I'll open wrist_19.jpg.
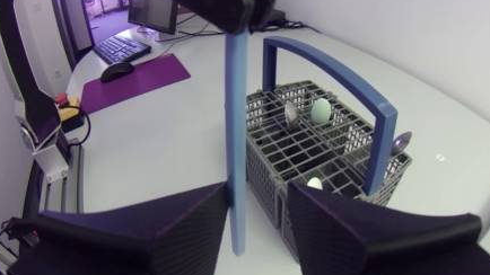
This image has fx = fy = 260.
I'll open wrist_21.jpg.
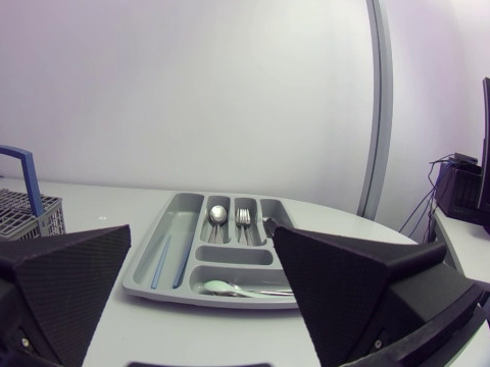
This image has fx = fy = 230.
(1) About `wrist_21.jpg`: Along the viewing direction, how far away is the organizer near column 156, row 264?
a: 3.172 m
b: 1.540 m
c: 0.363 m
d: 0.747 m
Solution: c
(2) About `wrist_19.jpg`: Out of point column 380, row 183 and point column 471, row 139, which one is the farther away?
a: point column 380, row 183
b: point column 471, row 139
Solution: b
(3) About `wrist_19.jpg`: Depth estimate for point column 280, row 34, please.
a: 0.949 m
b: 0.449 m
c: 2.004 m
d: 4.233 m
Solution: a
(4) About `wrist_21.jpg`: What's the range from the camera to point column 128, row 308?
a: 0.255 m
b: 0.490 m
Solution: a
